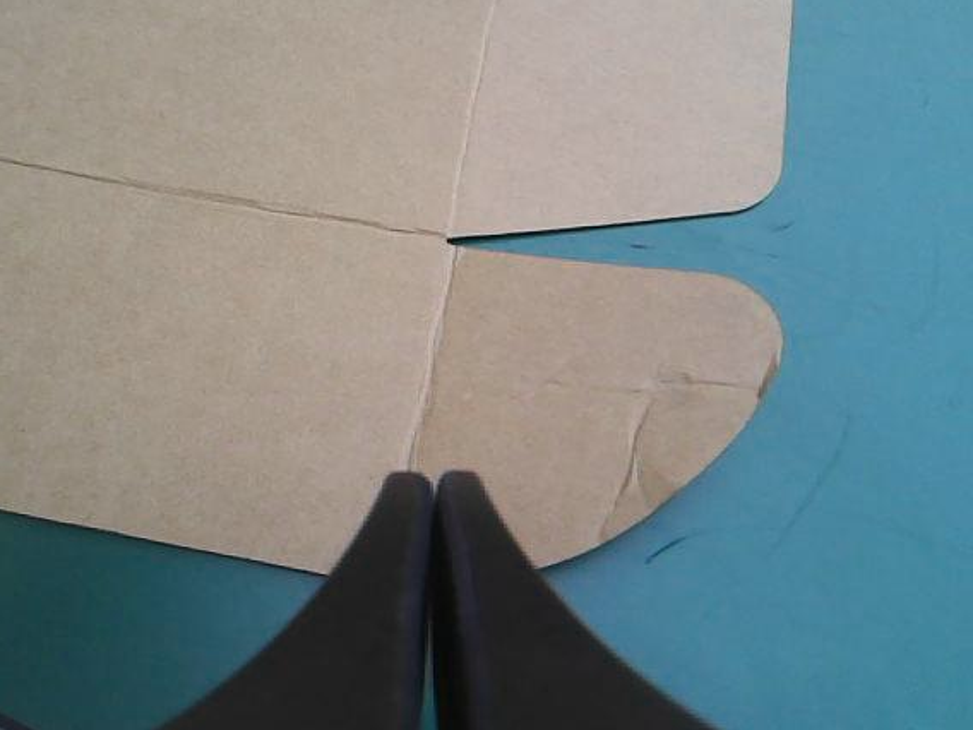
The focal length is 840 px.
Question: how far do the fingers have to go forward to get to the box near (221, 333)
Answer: About 11.7 centimeters, forward only.

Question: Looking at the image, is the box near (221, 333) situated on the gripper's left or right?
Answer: That's left.

